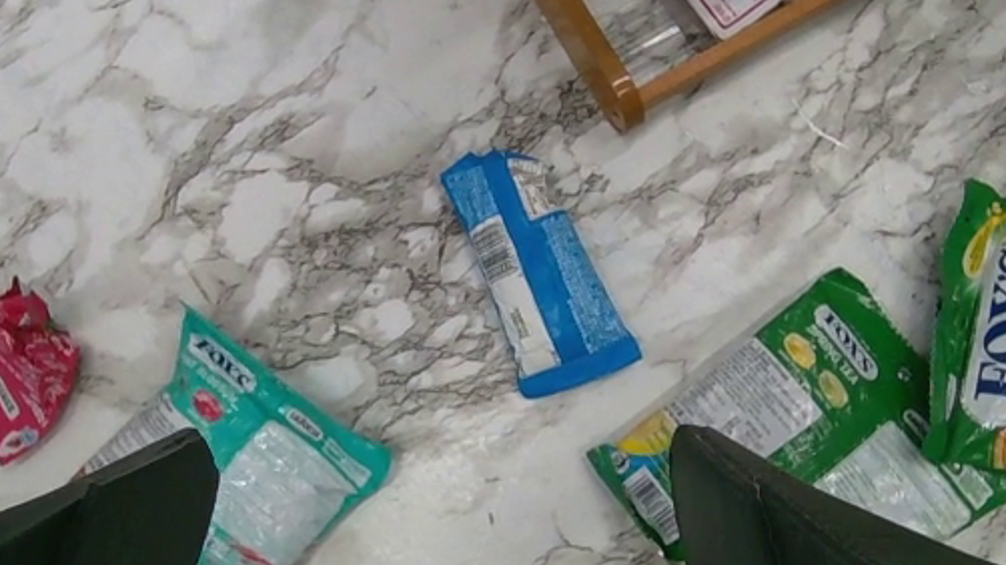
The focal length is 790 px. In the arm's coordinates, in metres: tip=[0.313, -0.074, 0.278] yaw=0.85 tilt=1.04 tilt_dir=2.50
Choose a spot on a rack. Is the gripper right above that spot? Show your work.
Rack: at (628, 35)
Spot straight below the gripper: (523, 463)
Gap right in the image ~ 0.060 m
Gap up in the image ~ 0.229 m
Image right, in the arm's axes = (cos(yaw), sin(yaw)) = (cos(0.85), sin(0.85)) = (0.660, 0.751)
Image up, in the arm's axes = (-sin(yaw), cos(yaw)) = (-0.751, 0.660)
Move = gap right * image right + gap up * image up = 0.060 * (0.660, 0.751) + 0.229 * (-0.751, 0.660) = (-0.132, 0.196) m
Target = tip + move = (0.313, -0.074) + (-0.132, 0.196) = (0.181, 0.122) m
Length of the move = sqrt((-0.132)**2 + 0.196**2) = 0.236 m
Lined up (within 0.02 m)? 0.236 >= 0.02, so no
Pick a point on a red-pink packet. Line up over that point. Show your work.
Red-pink packet: at (15, 361)
Spot straight below the gripper: (523, 463)
Gap right in the image ~ -0.271 m
Gap up in the image ~ 0.054 m
Image right, in the arm's axes = (cos(yaw), sin(yaw)) = (cos(0.85), sin(0.85)) = (0.660, 0.751)
Image up, in the arm's axes = (-sin(yaw), cos(yaw)) = (-0.751, 0.660)
Move = gap right * image right + gap up * image up = -0.271 * (0.660, 0.751) + 0.054 * (-0.751, 0.660) = (-0.219, -0.168) m
Target = tip + move = (0.313, -0.074) + (-0.219, -0.168) = (0.094, -0.242) m
Length of the move = sqrt((-0.219)**2 + (-0.168)**2) = 0.276 m
Lined up before moving (within 0.02 m)? 0.276 >= 0.02, so no
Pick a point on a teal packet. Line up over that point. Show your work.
Teal packet: at (295, 467)
Spot straight below the gripper: (523, 463)
Gap right in the image ~ -0.111 m
Gap up in the image ~ -0.002 m
Image right, in the arm's axes = (cos(yaw), sin(yaw)) = (cos(0.85), sin(0.85)) = (0.660, 0.751)
Image up, in the arm's axes = (-sin(yaw), cos(yaw)) = (-0.751, 0.660)
Move = gap right * image right + gap up * image up = -0.111 * (0.660, 0.751) + (-0.002) * (-0.751, 0.660) = (-0.072, -0.085) m
Target = tip + move = (0.313, -0.074) + (-0.072, -0.085) = (0.241, -0.159) m
Length of the move = sqrt((-0.072)**2 + (-0.085)**2) = 0.111 m
Lined up before moving (within 0.02 m)? 0.111 >= 0.02, so no
